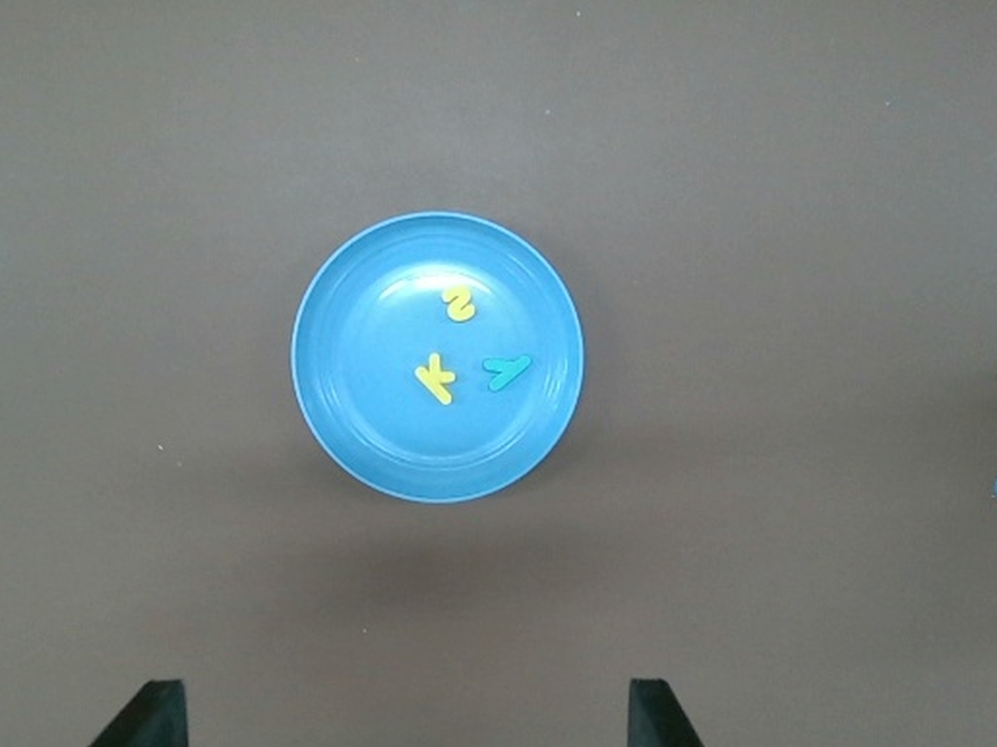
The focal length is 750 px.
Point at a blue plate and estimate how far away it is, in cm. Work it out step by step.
Pixel: (436, 337)
Endpoints: (437, 213), (437, 502)
Span in the image = 502 - 213 = 289 px
Physical span ≈ 19.6 cm
Distance = focal length · physical span / span in the image = 750 · 19.6 / 289 = 50.9 cm
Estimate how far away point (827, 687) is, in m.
0.574
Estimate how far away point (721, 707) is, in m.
0.575
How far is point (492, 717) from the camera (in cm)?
57.5
